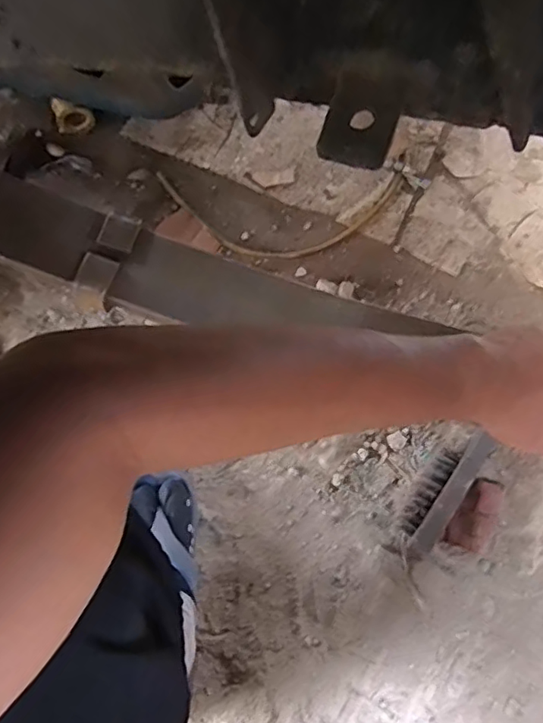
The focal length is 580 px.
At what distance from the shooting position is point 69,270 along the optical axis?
451 mm

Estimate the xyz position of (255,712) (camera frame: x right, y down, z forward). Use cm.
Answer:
(-1.7, 36.8, 59.1)

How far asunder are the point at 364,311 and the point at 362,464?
0.859 ft

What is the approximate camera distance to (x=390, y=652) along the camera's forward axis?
595 mm

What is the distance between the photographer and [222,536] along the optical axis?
0.643 m

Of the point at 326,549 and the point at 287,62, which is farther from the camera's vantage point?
the point at 326,549

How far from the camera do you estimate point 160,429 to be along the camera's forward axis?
0.208m

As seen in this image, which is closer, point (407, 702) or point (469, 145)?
point (407, 702)

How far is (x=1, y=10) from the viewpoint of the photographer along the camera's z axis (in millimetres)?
187

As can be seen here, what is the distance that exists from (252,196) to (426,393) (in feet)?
1.752

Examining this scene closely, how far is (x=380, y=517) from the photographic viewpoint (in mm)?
642

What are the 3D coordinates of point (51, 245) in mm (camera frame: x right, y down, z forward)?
(-167, -88, 455)

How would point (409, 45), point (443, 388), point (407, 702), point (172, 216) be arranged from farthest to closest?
point (172, 216), point (407, 702), point (443, 388), point (409, 45)

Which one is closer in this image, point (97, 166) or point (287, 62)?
point (287, 62)

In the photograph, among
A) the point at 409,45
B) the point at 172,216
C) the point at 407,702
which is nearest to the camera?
the point at 409,45

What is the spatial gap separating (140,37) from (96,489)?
138mm

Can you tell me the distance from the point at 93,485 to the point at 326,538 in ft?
1.585

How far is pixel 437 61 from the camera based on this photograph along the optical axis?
0.148 metres

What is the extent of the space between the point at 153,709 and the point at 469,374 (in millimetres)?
229

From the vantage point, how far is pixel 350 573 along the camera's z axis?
2.016 ft

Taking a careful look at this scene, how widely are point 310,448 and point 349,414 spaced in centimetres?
38.8

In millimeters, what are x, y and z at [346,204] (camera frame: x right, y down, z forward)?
(101, -207, 765)

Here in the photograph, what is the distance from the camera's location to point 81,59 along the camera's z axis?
196 millimetres
